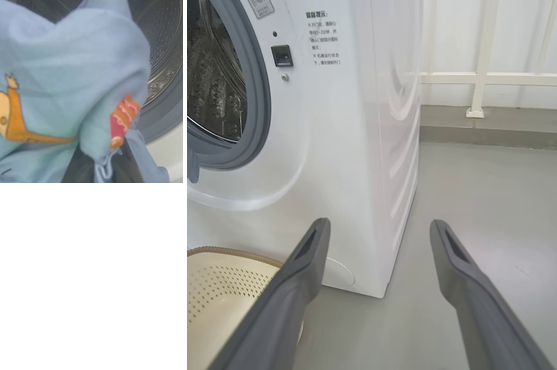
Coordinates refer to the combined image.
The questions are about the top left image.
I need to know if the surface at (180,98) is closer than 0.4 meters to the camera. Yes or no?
yes
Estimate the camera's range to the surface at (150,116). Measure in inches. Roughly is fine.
roughly 11 inches
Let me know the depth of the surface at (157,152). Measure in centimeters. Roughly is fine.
roughly 29 centimeters
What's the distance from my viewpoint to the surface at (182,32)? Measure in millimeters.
roughly 250 millimeters
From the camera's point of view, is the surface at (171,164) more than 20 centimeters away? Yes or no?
yes
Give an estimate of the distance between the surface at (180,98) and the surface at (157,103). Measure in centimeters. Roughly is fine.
roughly 4 centimeters
